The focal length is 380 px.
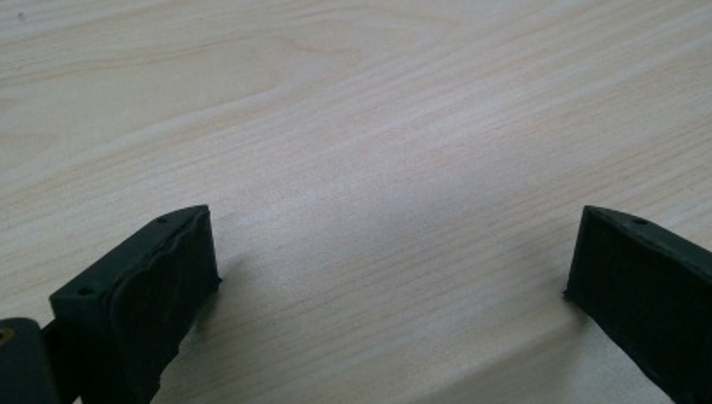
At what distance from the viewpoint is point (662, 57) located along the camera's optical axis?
13.6 cm

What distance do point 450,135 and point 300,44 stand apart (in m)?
0.067

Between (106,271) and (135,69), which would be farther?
(135,69)

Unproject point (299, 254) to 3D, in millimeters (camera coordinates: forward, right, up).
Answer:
(107, -16, -15)

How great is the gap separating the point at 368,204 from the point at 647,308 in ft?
0.230

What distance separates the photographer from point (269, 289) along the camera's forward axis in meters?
0.103

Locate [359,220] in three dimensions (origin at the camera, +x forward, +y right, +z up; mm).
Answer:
(111, 1, -5)

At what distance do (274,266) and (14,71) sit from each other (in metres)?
0.126

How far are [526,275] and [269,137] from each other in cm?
8.9

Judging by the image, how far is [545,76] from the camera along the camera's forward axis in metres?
0.133

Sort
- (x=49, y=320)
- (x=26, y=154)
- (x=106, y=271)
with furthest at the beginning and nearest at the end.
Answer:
1. (x=26, y=154)
2. (x=49, y=320)
3. (x=106, y=271)

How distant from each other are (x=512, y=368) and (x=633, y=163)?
0.077 m

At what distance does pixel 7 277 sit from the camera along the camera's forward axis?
106 millimetres

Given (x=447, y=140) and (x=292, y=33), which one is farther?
(x=292, y=33)

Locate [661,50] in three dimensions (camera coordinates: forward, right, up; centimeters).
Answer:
(13.7, 11.4, 5.6)

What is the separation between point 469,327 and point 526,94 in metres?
0.083

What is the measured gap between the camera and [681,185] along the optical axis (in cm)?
11.4

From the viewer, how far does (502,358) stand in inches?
3.75

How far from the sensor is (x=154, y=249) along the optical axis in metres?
0.069

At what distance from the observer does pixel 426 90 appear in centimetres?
13.1

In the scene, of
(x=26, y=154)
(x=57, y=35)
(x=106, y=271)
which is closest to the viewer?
(x=106, y=271)

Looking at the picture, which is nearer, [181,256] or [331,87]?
[181,256]

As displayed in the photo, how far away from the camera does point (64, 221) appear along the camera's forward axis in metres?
0.113
